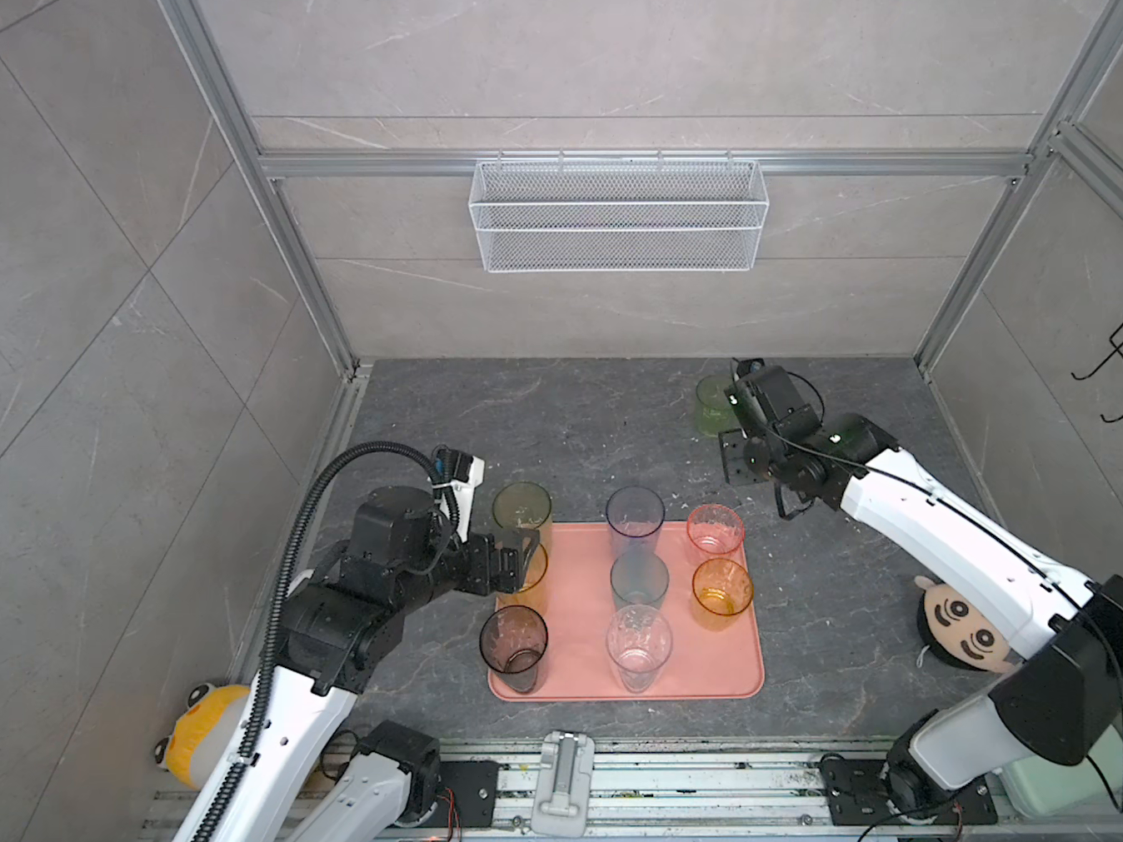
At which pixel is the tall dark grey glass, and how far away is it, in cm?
(513, 648), 83.3 cm
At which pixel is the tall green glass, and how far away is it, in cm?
(528, 504), 88.3 cm
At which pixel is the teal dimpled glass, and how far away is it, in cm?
(639, 578), 88.4 cm
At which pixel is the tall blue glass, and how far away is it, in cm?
(636, 513), 88.0 cm
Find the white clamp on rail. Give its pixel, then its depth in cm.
(561, 808), 71.9 cm
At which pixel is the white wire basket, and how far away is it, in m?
(586, 227), 0.957 m
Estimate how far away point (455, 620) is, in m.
0.895
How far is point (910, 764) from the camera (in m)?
0.654
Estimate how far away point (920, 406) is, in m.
1.170
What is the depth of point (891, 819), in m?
0.729
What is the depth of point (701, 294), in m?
1.168
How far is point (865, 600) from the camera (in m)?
0.914
